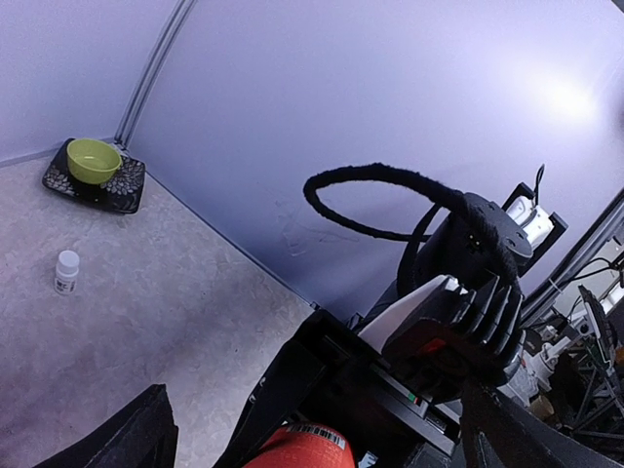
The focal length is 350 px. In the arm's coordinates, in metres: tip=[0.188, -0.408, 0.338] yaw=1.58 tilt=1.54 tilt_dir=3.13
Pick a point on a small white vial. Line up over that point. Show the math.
Small white vial: at (68, 262)
Spot straight below the gripper: (252, 453)
Error right in the image ≈ -0.196 m
Error up in the image ≈ 0.244 m
Image right, in the arm's axes = (cos(yaw), sin(yaw)) = (cos(1.58), sin(1.58)) = (-0.009, 1.000)
Image up, in the arm's axes = (-sin(yaw), cos(yaw)) = (-1.000, -0.009)
Move = error right × image right + error up × image up = -0.196 × (-0.009, 1.000) + 0.244 × (-1.000, -0.009) = (-0.242, -0.198) m
New position = tip + move = (0.188, -0.408) + (-0.242, -0.198) = (-0.054, -0.606) m
Length of the move = √((-0.242)² + (-0.198)²) = 0.313 m
Already lined up (within 0.02 m)? 0.313 ≥ 0.02, so no
